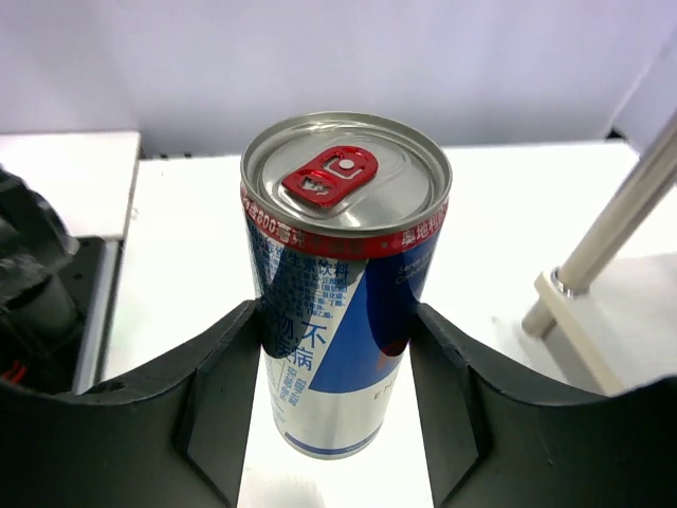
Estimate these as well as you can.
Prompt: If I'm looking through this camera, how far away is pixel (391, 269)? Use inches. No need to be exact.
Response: ~4 in

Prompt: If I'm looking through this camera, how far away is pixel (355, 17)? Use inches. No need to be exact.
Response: ~19 in

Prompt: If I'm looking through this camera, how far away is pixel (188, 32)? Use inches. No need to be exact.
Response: ~18 in

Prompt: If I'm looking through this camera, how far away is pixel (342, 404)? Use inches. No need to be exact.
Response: ~5 in

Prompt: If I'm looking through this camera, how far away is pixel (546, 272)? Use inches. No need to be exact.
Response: ~13 in

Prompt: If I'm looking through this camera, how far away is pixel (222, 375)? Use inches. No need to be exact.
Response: ~4 in

